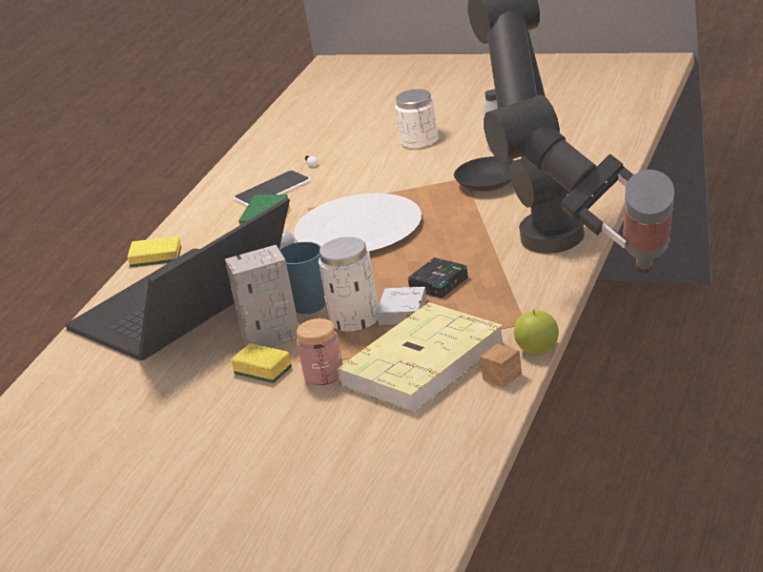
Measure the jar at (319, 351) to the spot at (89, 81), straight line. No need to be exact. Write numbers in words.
Three hundred forty-four centimetres.

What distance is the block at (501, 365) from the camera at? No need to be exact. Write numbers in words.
Two hundred sixty centimetres.

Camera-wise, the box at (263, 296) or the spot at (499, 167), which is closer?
The box at (263, 296).

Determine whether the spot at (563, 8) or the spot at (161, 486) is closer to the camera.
The spot at (161, 486).

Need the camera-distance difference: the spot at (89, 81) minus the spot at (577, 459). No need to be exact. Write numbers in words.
Two hundred forty-one centimetres.

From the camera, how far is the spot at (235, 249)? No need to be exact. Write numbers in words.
Two hundred eighty-seven centimetres.

